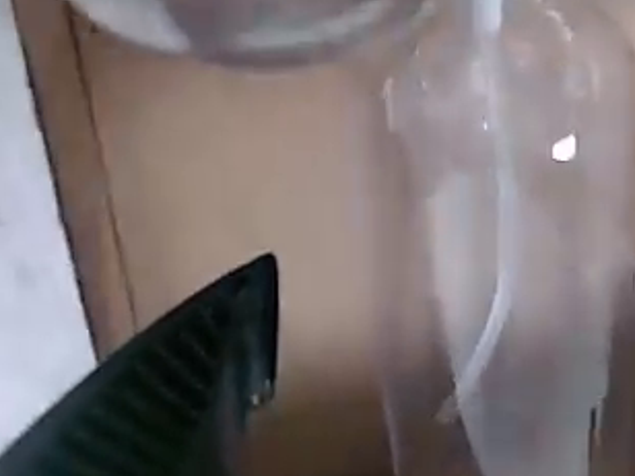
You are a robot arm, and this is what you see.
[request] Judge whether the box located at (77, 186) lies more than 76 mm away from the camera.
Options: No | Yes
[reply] Yes
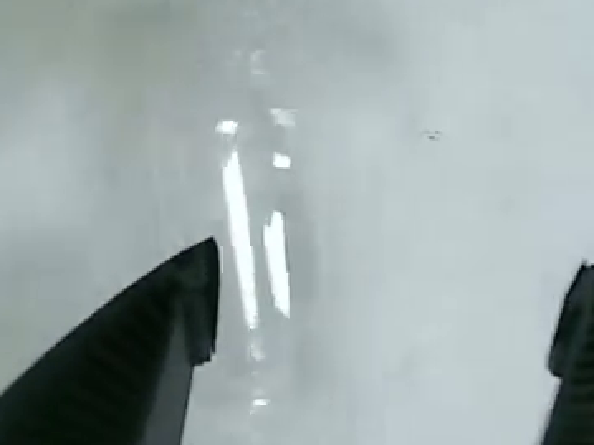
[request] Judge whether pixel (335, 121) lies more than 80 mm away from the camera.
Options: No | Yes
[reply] Yes
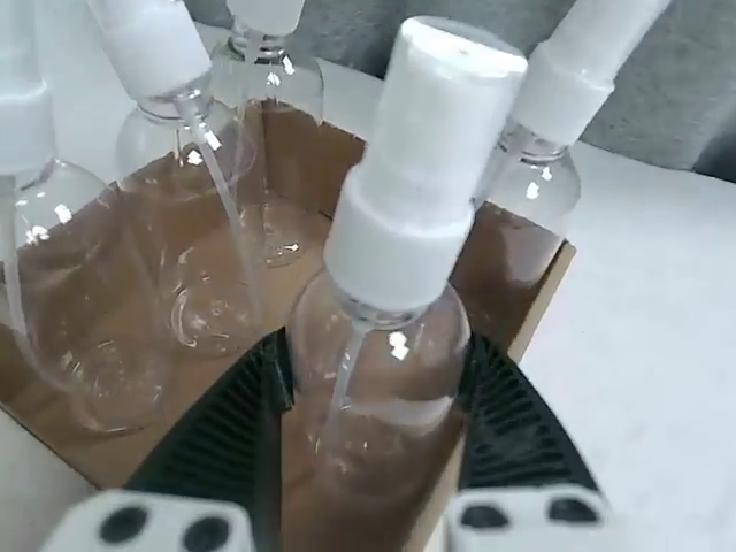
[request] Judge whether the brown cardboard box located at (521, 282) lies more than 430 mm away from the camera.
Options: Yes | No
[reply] No
